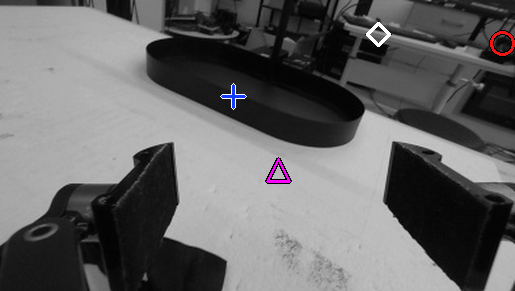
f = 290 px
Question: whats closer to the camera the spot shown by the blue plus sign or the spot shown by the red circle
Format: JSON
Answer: {"value": "spot shown by the blue plus sign"}

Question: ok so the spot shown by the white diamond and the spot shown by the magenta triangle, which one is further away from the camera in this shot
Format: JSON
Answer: {"value": "spot shown by the white diamond"}

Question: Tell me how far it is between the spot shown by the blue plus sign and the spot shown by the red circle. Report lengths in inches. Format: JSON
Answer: {"value_in": 60.1}

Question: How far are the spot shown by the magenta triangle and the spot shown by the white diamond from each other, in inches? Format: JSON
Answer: {"value_in": 49.3}

